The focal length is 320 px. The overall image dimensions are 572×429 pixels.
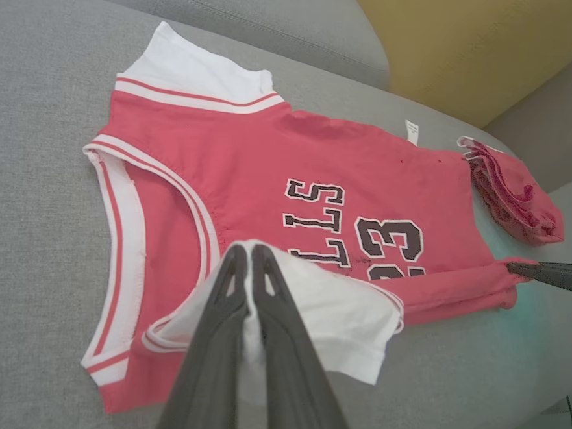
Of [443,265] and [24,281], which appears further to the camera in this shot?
[443,265]

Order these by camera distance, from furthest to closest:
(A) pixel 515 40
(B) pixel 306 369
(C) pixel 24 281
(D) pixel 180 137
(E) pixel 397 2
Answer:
(E) pixel 397 2 → (A) pixel 515 40 → (D) pixel 180 137 → (C) pixel 24 281 → (B) pixel 306 369

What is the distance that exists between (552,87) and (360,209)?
800mm

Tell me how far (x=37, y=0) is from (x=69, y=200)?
23.4 centimetres

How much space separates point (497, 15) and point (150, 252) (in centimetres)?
77.6

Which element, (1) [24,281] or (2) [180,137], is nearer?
(1) [24,281]

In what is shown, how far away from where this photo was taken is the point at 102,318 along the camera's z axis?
0.562 feet

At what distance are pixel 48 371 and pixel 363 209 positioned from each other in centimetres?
28.4

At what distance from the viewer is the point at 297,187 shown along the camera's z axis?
297 millimetres

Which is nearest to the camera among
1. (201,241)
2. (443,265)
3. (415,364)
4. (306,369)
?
(306,369)

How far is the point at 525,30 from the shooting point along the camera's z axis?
630 mm

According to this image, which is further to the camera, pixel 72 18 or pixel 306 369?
pixel 72 18

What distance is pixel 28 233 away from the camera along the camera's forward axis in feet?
0.561

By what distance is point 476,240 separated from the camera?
0.417 meters

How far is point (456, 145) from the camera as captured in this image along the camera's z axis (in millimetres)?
542

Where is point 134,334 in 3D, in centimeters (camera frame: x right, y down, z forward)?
(-8.6, 6.9, 17.3)

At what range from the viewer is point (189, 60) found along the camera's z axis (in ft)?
1.030

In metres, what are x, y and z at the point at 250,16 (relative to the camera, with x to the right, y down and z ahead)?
(-0.059, -0.339, 0.521)

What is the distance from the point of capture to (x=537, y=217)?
454 millimetres

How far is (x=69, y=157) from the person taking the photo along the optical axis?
204mm

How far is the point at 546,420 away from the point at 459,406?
0.719m

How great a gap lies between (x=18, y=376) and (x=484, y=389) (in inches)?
15.79

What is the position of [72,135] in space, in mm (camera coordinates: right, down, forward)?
(-156, -58, 212)
